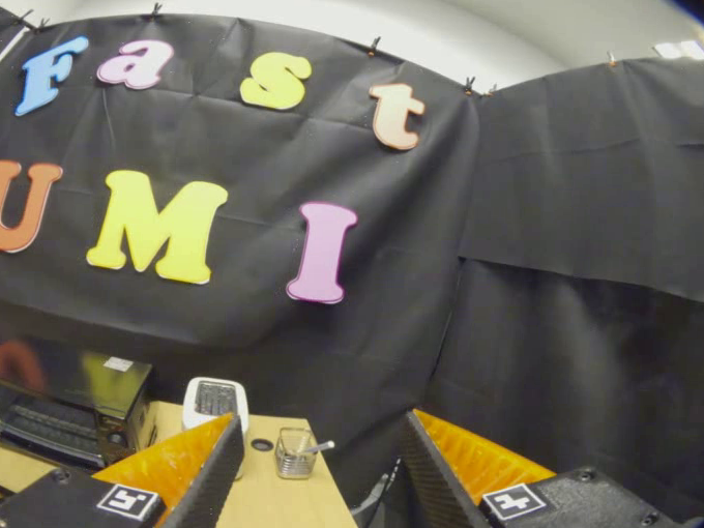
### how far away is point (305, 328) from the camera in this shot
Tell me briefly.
Point (305, 328) is at a depth of 92.9 centimeters.

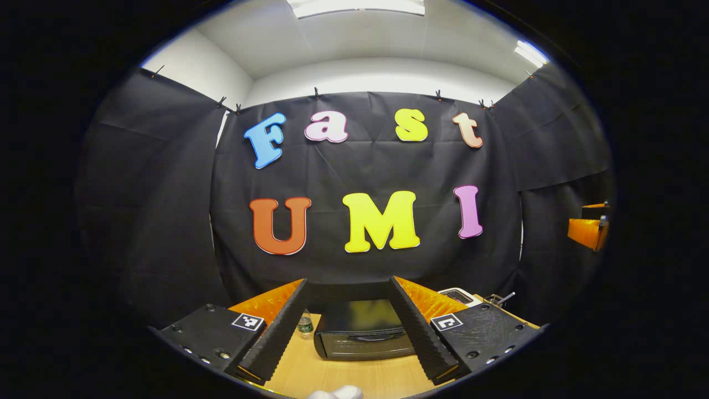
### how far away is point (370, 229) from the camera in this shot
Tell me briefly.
Point (370, 229) is at a depth of 70.5 centimeters.

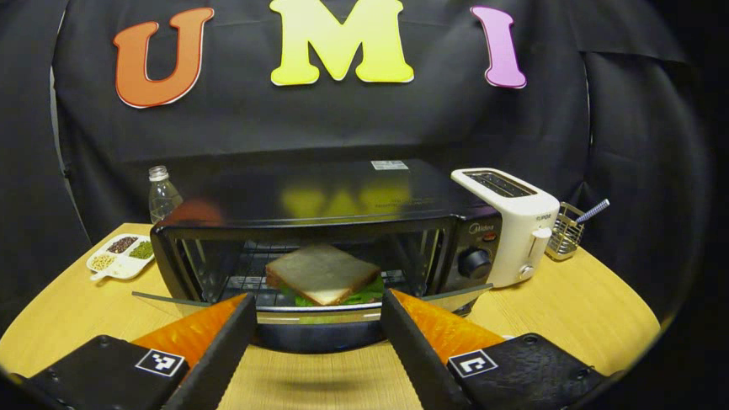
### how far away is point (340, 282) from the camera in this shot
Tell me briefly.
Point (340, 282) is at a depth of 26.7 centimeters.

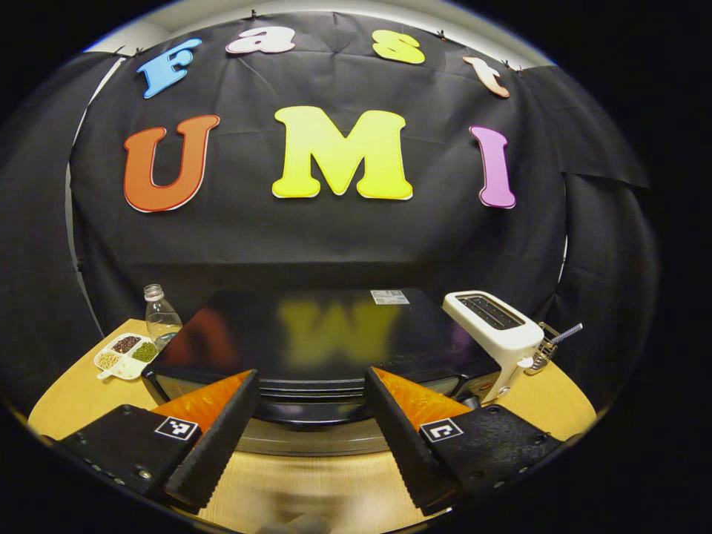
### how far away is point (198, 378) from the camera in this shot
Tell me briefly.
Point (198, 378) is at a depth of 12.5 centimeters.

